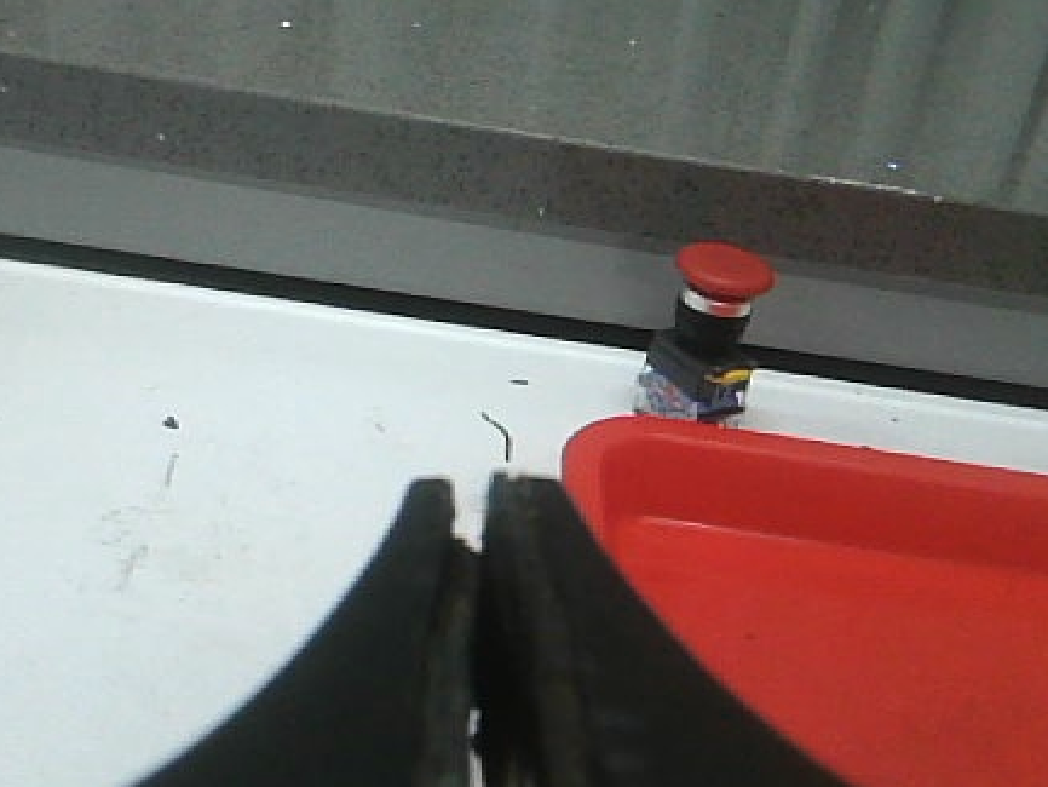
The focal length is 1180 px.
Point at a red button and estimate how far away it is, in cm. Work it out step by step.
Pixel: (722, 272)
Endpoints: (681, 271), (770, 271)
Apparent size = 770 - 681 = 89 px
Physical size ~ 3.5 cm
Depth = focal length * physical size / apparent size = 1180 * 3.5 / 89 = 46.4 cm
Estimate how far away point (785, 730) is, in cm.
34.5
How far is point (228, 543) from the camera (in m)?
0.386
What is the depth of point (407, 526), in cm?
11.0
